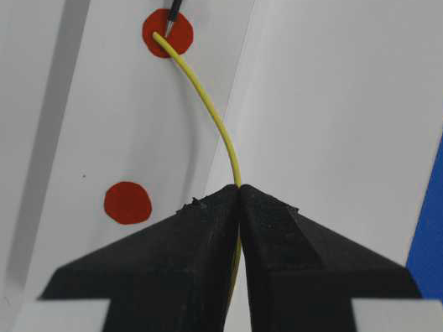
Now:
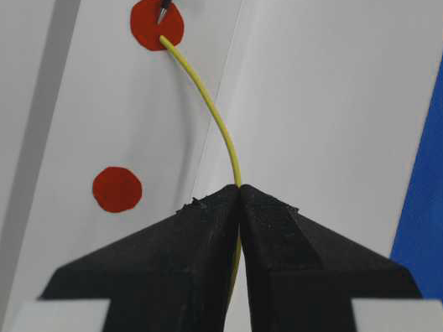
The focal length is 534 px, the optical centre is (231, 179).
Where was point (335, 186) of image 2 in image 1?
[386, 48]
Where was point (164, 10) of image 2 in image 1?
moved
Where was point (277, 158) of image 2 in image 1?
[327, 18]
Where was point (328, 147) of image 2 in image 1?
[380, 7]
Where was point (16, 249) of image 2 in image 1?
[61, 108]
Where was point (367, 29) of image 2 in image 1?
out of view
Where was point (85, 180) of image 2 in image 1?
[135, 24]
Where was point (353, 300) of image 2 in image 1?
on the gripper
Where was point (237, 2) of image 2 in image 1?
out of view
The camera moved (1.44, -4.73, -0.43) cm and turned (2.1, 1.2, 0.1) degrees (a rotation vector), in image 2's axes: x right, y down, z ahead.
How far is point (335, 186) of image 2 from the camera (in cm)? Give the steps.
In image 1: (386, 48)
Lens distortion: small
Corrected for the turn = (386, 48) rotated by (-2.1, -1.2, -0.1) degrees = (373, 69)
Shift in y = 69 − 186 = -117 px
Pixels from centre = 69 − 179 = -110 px
Depth = (focal length × move down − pixels from centre × move ahead) ÷ shift = (534 × (-4.73) − (-110) × (-0.43)) ÷ (-117) = (-2525.82 − 47.3) ÷ (-117) = -2573.12 ÷ (-117) = 22.0 cm
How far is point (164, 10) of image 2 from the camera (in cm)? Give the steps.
In image 1: it moved, so can't triangulate
Depth by eye ≈ 18.2 cm
